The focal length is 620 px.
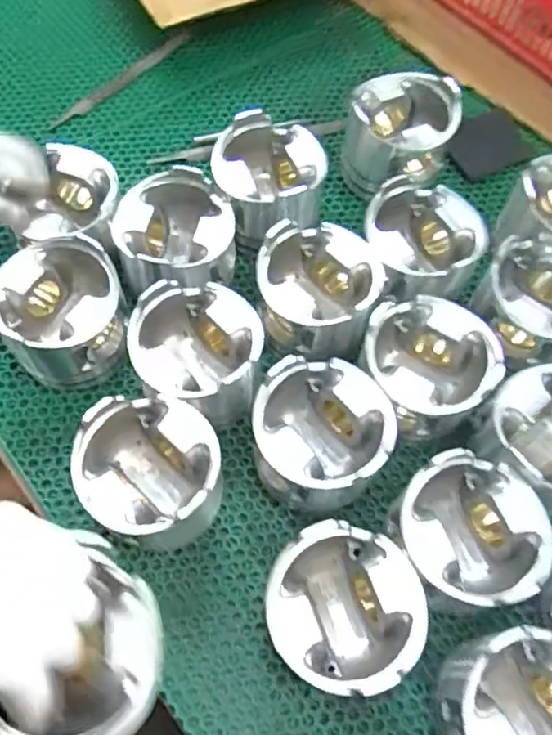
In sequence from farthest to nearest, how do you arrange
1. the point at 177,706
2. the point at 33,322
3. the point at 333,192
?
the point at 333,192 > the point at 33,322 > the point at 177,706

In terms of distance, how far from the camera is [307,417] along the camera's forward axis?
1.839 ft

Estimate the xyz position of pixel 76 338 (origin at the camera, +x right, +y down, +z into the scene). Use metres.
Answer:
(-0.171, -0.024, 0.532)

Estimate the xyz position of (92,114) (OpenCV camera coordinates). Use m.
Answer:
(-0.222, -0.304, 0.754)

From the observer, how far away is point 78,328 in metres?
0.54

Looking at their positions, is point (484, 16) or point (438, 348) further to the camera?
point (484, 16)

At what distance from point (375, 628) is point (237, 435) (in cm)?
21.3

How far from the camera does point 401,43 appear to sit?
82.4 centimetres

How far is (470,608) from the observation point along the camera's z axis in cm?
51.2

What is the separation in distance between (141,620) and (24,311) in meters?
0.32

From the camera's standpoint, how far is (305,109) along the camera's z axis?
2.558ft

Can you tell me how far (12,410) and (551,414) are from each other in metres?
0.50

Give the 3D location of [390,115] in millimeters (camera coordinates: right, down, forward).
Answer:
(129, -284, 708)

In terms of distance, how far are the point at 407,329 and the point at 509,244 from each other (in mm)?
123

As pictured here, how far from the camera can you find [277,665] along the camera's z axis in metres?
0.50

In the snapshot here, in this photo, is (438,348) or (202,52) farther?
(202,52)

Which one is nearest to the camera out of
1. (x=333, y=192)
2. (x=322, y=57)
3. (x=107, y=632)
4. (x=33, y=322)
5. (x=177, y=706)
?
(x=107, y=632)

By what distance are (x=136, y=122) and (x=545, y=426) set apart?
0.57 m

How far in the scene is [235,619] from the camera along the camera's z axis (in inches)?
20.27

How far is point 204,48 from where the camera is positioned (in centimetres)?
78.3

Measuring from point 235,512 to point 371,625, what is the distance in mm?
155

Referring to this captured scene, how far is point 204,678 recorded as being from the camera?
493 mm
